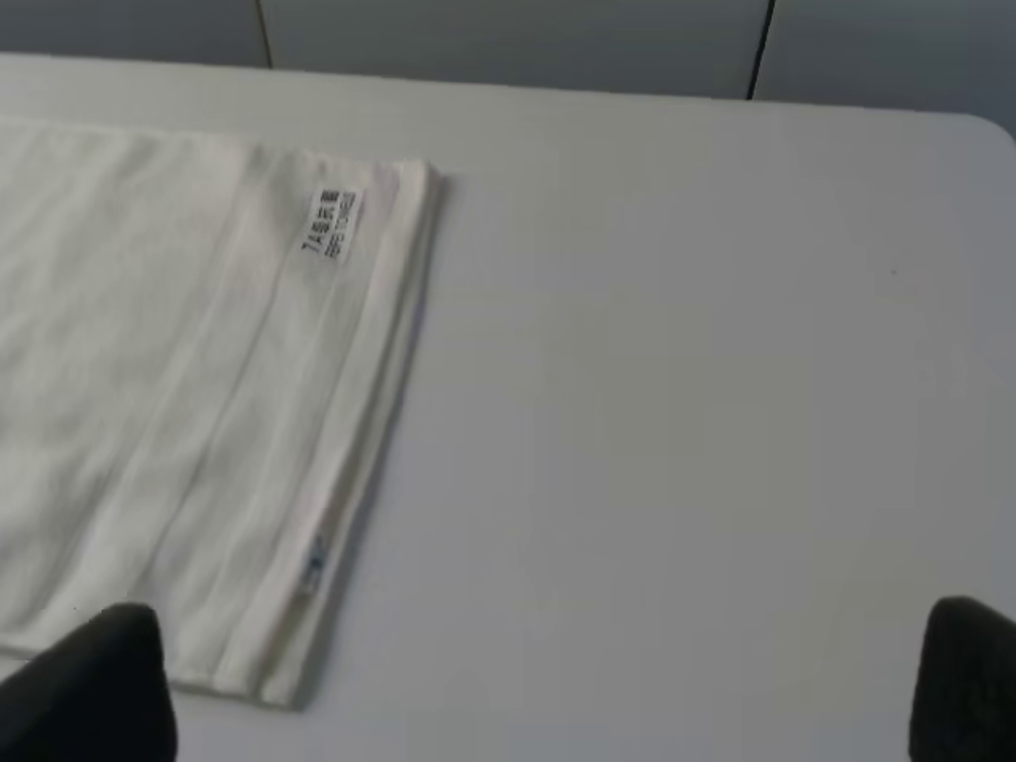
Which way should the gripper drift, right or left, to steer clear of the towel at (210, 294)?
right
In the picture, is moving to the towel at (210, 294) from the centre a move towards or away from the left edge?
towards
